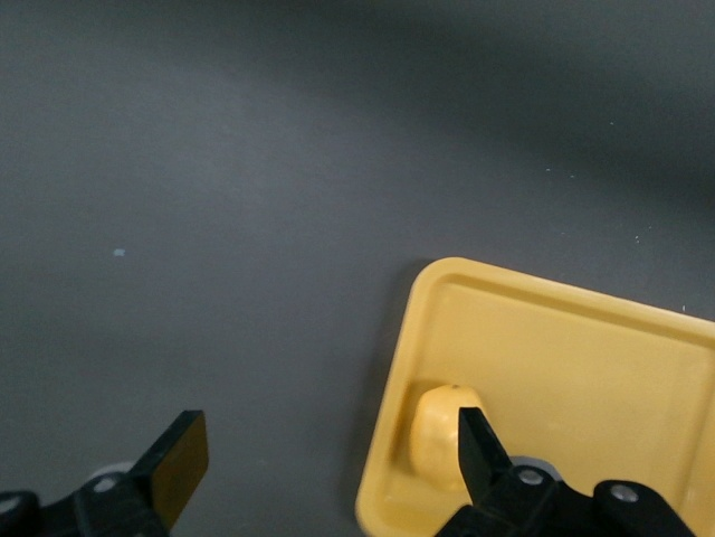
From this vantage point, how far off is the surface at (568,251)? (in cm) Reply in plain English.
Answer: The distance between the lens and the surface at (568,251) is 39.9 cm.
how far is it the surface at (412,430) to the surface at (568,251)
(in cm) Reply in plain English.
Answer: The surface at (568,251) lies at a distance from the surface at (412,430) of about 21.6 cm.
distance camera the surface at (618,191)
(in cm) Reply in plain English.
Answer: The depth at the surface at (618,191) is 39.7 cm.
Camera distance of the surface at (124,421)? (in cm) Reply in plain English.
Answer: The depth of the surface at (124,421) is 40.4 cm.
